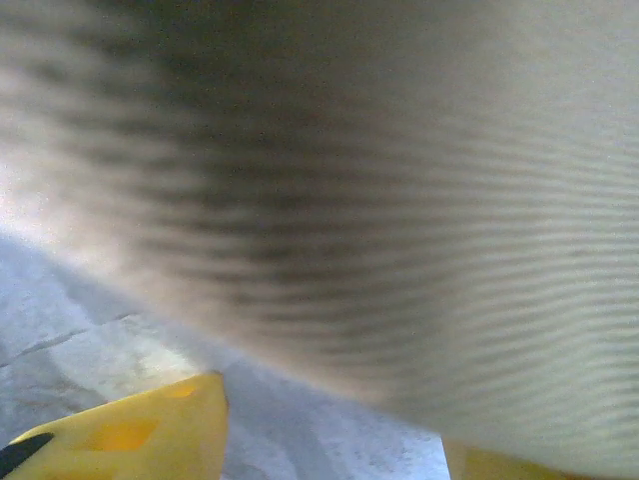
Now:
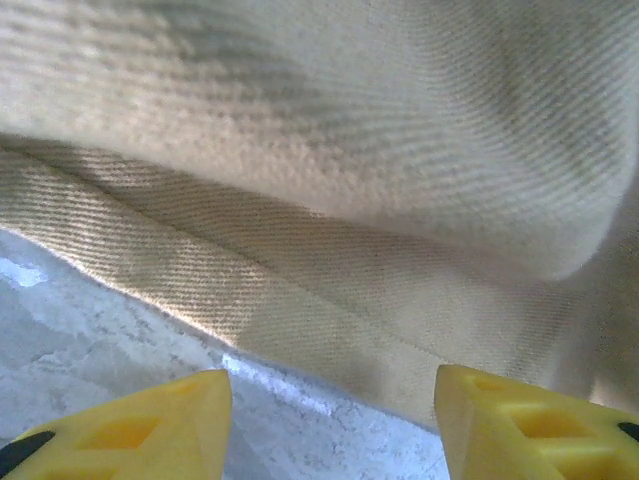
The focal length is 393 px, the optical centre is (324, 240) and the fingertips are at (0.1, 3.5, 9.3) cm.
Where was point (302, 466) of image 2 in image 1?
[365, 465]
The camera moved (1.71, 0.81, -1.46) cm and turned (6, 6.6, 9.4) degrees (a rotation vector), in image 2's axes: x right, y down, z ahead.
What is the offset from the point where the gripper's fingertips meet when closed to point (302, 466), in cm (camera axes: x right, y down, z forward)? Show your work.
In image 1: (365, 465)
Lens distortion: small
Without the rotation = (365, 465) rotated by (-6, -6.6, -9.4) degrees = (363, 513)
Shift in x = 363 − 302 = 61 px
Pixels from centre = 363 − 324 = 39 px
Depth = (focal length × move right − pixels from centre × move ahead) / shift = (393 × 1.71 − 39 × (-1.46)) / 61 = (672.03 − (-56.94)) / 61 = 728.97 / 61 = 12.0 cm
Right of the camera = (x − centre x) × depth / focal length = (302 − 324) × 12.0 / 393 = -0.7 cm
Down from the camera = (y − centre y) × depth / focal length = (466 − 240) × 12.0 / 393 = 6.9 cm
Offset = (right, down, depth) − fingertips = (-0.7, 6.9, 12.0) − (0.1, 3.5, 9.3) = (-0.8, 3.4, 2.7) cm
Between the fingers? no
